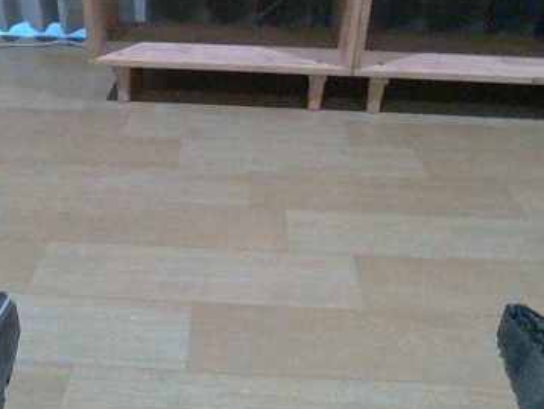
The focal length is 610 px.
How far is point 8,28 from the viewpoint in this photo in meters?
1.71

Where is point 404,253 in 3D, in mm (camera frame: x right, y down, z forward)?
(207, 77, 992)

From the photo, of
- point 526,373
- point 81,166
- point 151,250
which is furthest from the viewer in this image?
point 81,166

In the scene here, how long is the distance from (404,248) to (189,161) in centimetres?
44.6

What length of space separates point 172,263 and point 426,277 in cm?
38.3

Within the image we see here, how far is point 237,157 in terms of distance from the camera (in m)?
1.21

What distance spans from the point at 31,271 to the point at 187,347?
278 millimetres

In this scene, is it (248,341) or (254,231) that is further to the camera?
(254,231)

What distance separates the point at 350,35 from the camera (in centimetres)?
138.5

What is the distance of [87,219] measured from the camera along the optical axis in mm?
993

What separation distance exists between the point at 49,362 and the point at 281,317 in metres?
0.31

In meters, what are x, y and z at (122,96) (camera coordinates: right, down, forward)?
(-0.355, -0.256, 1.405)

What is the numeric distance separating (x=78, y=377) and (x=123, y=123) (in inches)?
27.95

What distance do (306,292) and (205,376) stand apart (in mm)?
212

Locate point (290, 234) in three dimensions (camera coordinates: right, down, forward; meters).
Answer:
(0.029, 0.049, 1.005)

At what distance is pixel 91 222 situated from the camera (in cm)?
98.5

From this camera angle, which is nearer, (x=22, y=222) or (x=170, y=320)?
(x=170, y=320)

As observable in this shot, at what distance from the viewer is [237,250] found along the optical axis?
3.152 feet

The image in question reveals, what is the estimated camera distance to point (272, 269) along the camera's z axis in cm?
92.6

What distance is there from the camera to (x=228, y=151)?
1237mm

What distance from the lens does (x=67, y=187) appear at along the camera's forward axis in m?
1.07

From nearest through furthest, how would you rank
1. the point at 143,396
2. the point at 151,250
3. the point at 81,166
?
the point at 143,396 → the point at 151,250 → the point at 81,166

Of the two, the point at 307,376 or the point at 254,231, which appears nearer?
the point at 307,376
